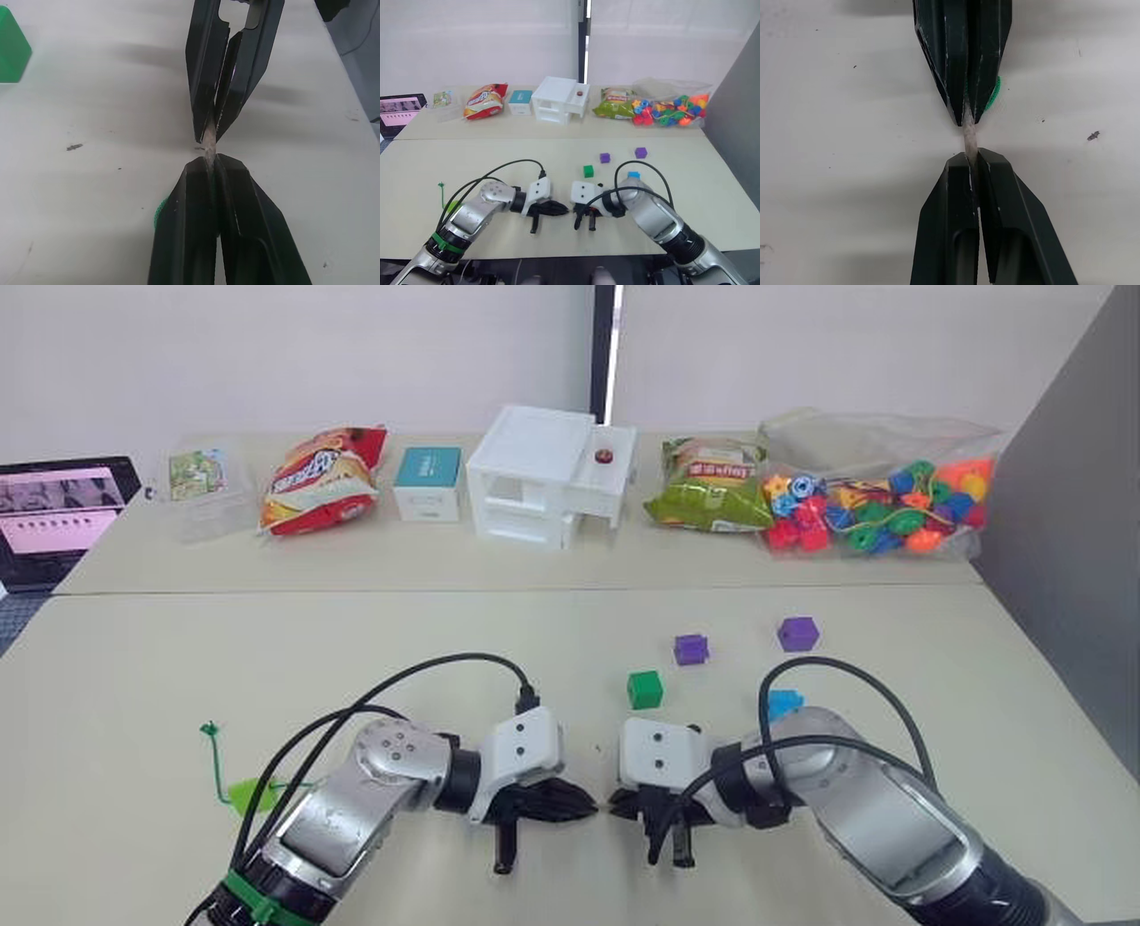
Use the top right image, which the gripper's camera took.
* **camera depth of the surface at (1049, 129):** 0.114 m
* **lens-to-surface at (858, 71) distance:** 0.117 m
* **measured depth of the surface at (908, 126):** 0.111 m
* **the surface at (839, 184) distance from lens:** 0.104 m
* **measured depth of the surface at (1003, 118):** 0.113 m
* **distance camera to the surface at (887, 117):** 0.112 m
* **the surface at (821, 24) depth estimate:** 0.124 m
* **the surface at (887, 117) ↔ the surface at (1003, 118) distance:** 0.056 m
